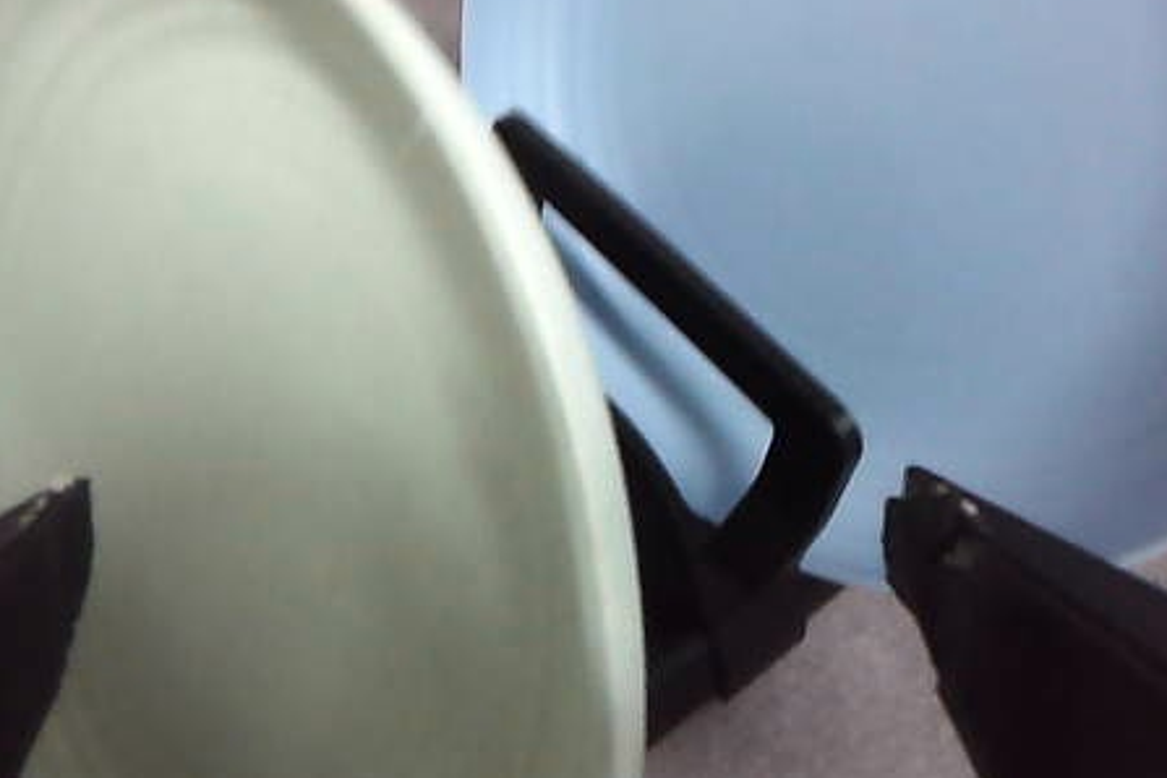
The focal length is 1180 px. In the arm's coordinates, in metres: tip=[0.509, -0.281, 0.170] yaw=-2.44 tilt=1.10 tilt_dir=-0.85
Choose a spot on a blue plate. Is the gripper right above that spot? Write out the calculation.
Blue plate: pixel (922, 87)
Where the gripper would land: (503, 588)
Offset right in the picture ≈ 0.084 m
Offset up in the picture ≈ 0.116 m
Picture right, in the arm's axes = (cos(yaw), sin(yaw)) = (cos(-2.44), sin(-2.44)) = (-0.764, -0.645)
Picture up, in the arm's axes = (-sin(yaw), cos(yaw)) = (0.645, -0.764)
Move = offset right * picture right + offset up * picture up = 0.084 * (-0.764, -0.645) + 0.116 * (0.645, -0.764) = (0.011, -0.143) m
Target = tip + move = (0.509, -0.281) + (0.011, -0.143) = (0.520, -0.424) m
Length of the move = sqrt(0.011^2 + (-0.143)^2) = 0.143 m
Lined up (within 0.02 m)? 0.143 >= 0.02, so no
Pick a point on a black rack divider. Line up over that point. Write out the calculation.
Black rack divider: pixel (810, 450)
Where the gripper would land: (503, 588)
Offset right in the picture ≈ 0.056 m
Offset up in the picture ≈ 0.055 m
Picture right, in the arm's axes = (cos(yaw), sin(yaw)) = (cos(-2.44), sin(-2.44)) = (-0.764, -0.645)
Picture up, in the arm's axes = (-sin(yaw), cos(yaw)) = (0.645, -0.764)
Move = offset right * picture right + offset up * picture up = 0.056 * (-0.764, -0.645) + 0.055 * (0.645, -0.764) = (-0.007, -0.078) m
Target = tip + move = (0.509, -0.281) + (-0.007, -0.078) = (0.502, -0.359) m
Length of the move = sqrt((-0.007)^2 + (-0.078)^2) = 0.078 m
Already lined up (within 0.02 m)? 0.078 >= 0.02, so no
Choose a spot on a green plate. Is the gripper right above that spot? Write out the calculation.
Green plate: pixel (215, 429)
Where the gripper would land: (503, 588)
Offset right in the picture ≈ -0.048 m
Offset up in the picture ≈ 0.043 m
Picture right, in the arm's axes = (cos(yaw), sin(yaw)) = (cos(-2.44), sin(-2.44)) = (-0.764, -0.645)
Picture up, in the arm's axes = (-sin(yaw), cos(yaw)) = (0.645, -0.764)
Move = offset right * picture right + offset up * picture up = -0.048 * (-0.764, -0.645) + 0.043 * (0.645, -0.764) = (0.064, -0.002) m
Target = tip + move = (0.509, -0.281) + (0.064, -0.002) = (0.573, -0.283) m
Length of the move = sqrt(0.064^2 + (-0.002)^2) = 0.064 m
Lined up (within 0.02 m)? 0.064 >= 0.02, so no
